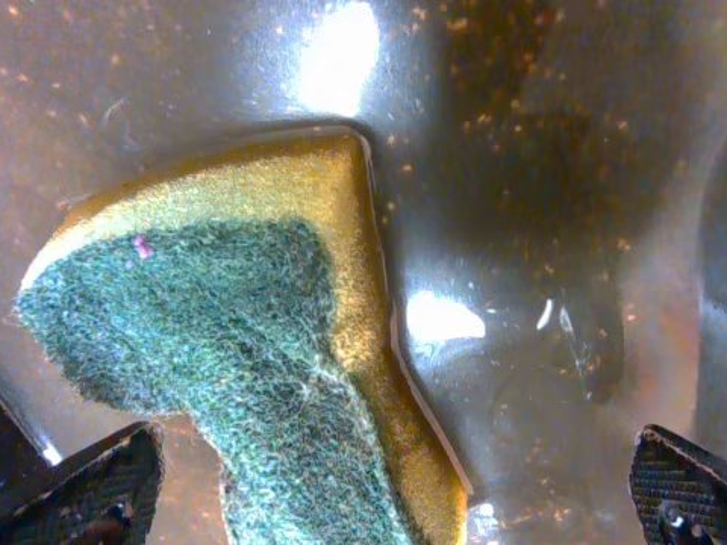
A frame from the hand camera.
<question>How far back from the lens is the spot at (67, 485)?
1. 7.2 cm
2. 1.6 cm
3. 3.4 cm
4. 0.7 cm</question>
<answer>1</answer>
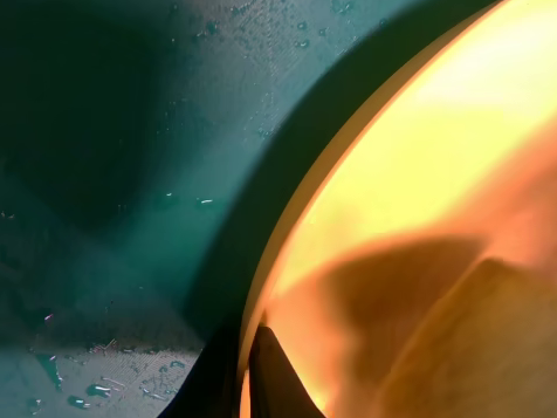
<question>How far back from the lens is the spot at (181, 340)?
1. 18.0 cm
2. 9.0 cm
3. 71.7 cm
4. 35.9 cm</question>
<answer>2</answer>
